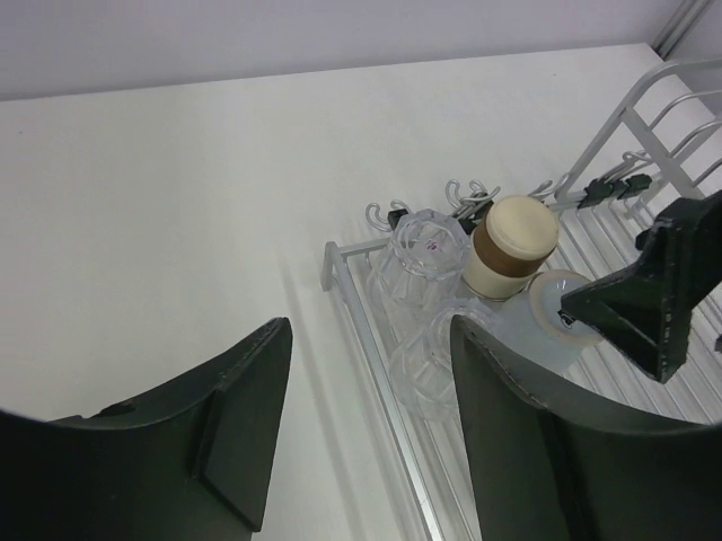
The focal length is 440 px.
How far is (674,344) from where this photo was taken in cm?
22.4

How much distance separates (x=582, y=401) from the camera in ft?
0.257

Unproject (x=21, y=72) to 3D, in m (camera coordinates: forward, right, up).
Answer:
(0.539, -0.426, 0.246)

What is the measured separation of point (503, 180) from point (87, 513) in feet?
1.954

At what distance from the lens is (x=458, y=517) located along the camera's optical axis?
0.380 meters

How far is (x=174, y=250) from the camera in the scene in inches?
18.83

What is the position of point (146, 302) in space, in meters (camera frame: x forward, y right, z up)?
(0.446, -0.224, -0.032)

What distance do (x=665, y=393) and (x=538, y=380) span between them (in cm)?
47.1

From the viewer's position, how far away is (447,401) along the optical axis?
0.351m

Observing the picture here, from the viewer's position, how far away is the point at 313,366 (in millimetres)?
432

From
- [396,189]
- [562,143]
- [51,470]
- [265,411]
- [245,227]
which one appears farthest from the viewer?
[562,143]

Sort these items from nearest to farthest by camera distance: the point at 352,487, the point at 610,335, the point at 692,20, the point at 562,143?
the point at 610,335
the point at 352,487
the point at 562,143
the point at 692,20

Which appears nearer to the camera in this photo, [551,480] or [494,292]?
[551,480]

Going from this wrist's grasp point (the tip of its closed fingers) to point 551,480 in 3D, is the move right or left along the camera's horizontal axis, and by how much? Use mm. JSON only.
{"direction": "right", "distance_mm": 27}

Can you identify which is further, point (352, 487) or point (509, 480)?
point (352, 487)

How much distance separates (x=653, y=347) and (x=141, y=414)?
256 mm

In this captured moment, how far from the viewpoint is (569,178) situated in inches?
17.11

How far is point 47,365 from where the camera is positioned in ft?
1.325

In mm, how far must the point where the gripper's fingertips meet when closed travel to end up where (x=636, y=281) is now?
164

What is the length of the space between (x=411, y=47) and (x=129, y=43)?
39.4 centimetres

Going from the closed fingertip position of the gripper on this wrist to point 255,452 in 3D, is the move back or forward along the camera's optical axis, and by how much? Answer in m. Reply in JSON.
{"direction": "back", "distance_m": 0.044}

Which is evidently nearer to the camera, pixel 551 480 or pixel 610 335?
pixel 551 480

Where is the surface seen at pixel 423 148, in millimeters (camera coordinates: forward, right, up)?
(599, 77, 168)

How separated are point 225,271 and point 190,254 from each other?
0.145 ft

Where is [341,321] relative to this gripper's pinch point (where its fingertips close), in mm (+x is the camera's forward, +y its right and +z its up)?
(312, -28, -34)

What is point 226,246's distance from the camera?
19.22 inches

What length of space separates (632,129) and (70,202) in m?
0.572
